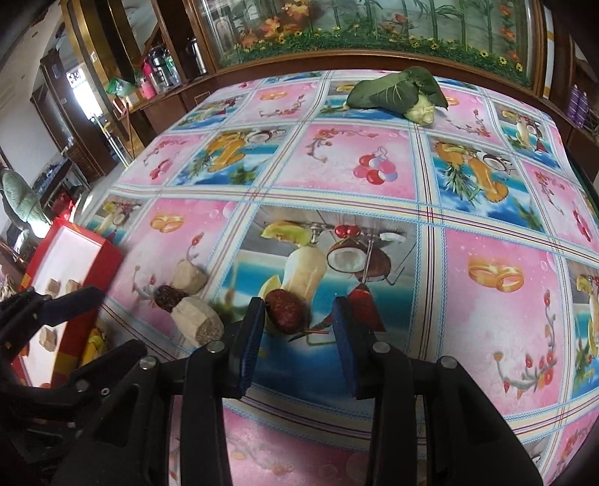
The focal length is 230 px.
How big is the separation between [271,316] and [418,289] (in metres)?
0.09

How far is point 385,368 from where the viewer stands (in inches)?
2.55

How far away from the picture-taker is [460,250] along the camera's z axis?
0.13 m

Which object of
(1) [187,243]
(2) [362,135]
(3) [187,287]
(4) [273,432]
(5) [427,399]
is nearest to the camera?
(5) [427,399]

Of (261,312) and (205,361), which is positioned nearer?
(205,361)

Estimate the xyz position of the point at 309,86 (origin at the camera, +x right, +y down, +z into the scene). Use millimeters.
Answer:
(21, -279, 331)

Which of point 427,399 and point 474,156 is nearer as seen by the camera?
point 427,399

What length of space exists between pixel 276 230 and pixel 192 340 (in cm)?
9.6

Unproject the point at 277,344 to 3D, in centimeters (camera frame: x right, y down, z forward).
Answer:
(-1.1, 5.5, 12.2)

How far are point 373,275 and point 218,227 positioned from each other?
12.7cm

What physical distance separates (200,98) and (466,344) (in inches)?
60.34

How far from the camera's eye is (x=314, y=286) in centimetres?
13.9

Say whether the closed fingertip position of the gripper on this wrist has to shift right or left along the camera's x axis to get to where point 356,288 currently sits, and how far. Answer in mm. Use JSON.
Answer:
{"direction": "right", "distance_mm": 34}

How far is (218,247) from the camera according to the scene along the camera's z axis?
17.2cm

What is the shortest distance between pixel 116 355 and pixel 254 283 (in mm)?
98

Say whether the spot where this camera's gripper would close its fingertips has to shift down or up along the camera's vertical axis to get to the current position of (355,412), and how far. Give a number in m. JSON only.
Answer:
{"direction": "down", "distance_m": 0.048}

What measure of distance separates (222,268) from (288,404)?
0.10m

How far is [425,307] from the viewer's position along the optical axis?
11.6 cm

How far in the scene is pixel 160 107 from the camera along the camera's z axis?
1.10 metres

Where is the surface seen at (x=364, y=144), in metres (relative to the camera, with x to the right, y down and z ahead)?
(0.071, -0.108, 0.218)

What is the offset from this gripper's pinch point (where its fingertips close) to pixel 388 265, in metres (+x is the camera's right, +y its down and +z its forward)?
(0.056, -0.025, 0.007)

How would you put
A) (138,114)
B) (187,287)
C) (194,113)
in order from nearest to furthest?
(187,287), (194,113), (138,114)

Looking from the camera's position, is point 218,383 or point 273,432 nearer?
point 218,383

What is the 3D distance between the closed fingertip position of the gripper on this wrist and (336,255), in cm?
4.4

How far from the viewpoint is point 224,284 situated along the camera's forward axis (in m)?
0.15

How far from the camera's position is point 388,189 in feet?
0.57

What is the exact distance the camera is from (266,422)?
9.6 centimetres
